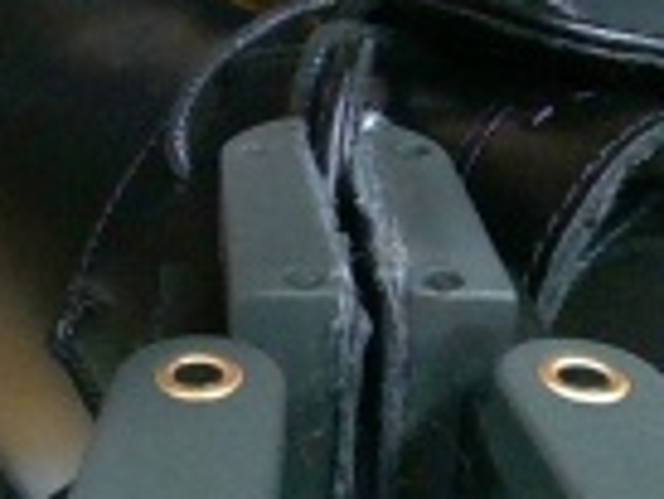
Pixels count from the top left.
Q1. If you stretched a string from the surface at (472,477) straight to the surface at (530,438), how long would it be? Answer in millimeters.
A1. About 13 millimeters.

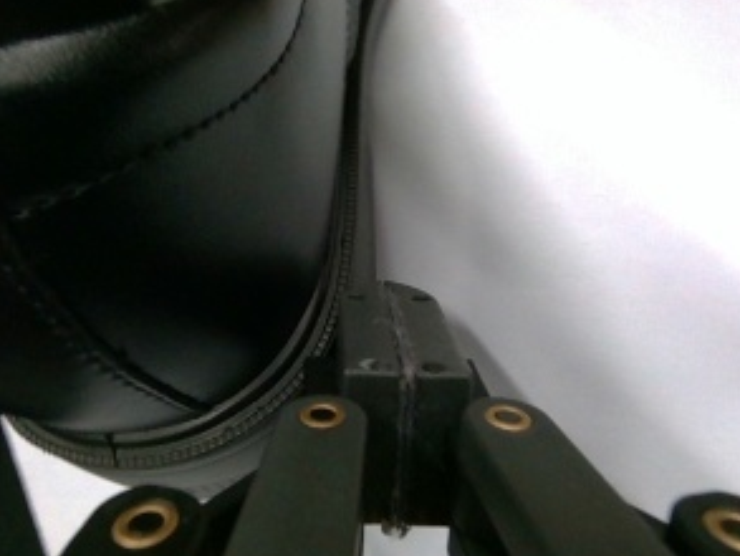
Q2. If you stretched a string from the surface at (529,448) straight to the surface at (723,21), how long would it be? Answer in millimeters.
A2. About 159 millimeters.

